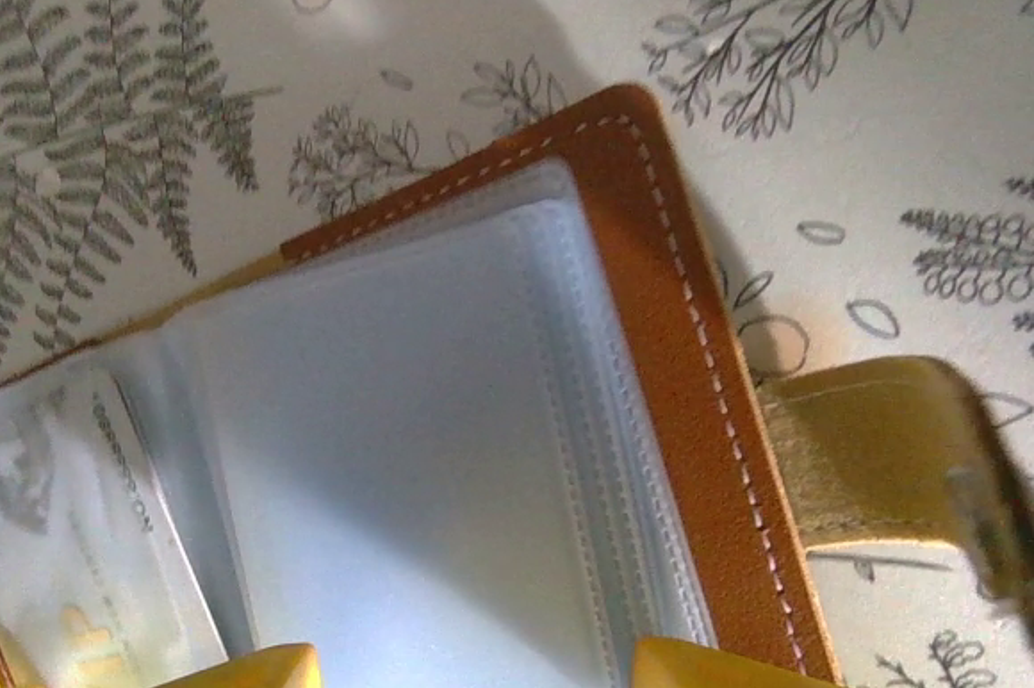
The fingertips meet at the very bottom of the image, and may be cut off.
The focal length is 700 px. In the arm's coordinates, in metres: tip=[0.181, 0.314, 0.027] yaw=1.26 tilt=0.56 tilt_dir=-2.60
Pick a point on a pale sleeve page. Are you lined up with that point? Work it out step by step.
Pale sleeve page: at (410, 467)
Where the gripper would land: (507, 648)
Offset right in the picture ≈ -0.014 m
Offset up in the picture ≈ 0.026 m
Picture right, in the arm's axes = (cos(yaw), sin(yaw)) = (cos(1.26), sin(1.26)) = (0.306, 0.952)
Picture up, in the arm's axes = (-sin(yaw), cos(yaw)) = (-0.952, 0.306)
Move = offset right × picture right + offset up × picture up = -0.014 × (0.306, 0.952) + 0.026 × (-0.952, 0.306) = (-0.029, -0.005) m
Goal = tip + move = (0.181, 0.314) + (-0.029, -0.005) = (0.152, 0.309) m
Length of the move = √((-0.029)² + (-0.005)²) = 0.029 m
Lined up (within 0.02 m)? 0.029 ≥ 0.02, so no
